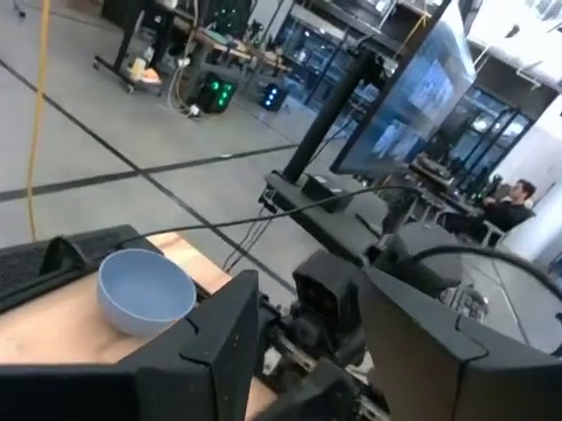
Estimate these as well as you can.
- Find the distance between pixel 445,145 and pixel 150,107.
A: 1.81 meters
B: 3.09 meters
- B
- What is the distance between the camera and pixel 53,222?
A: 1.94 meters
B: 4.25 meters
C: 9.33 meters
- A
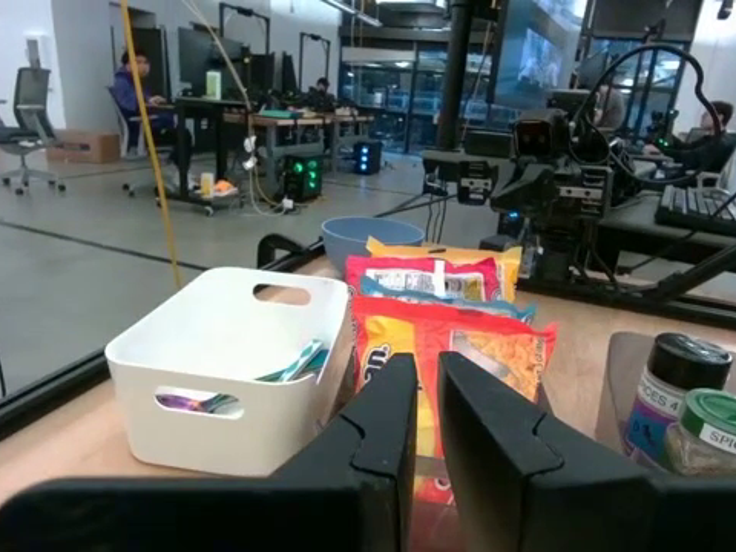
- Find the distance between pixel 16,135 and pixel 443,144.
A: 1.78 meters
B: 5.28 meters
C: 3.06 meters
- B
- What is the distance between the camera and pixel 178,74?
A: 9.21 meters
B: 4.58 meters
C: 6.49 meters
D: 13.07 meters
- B
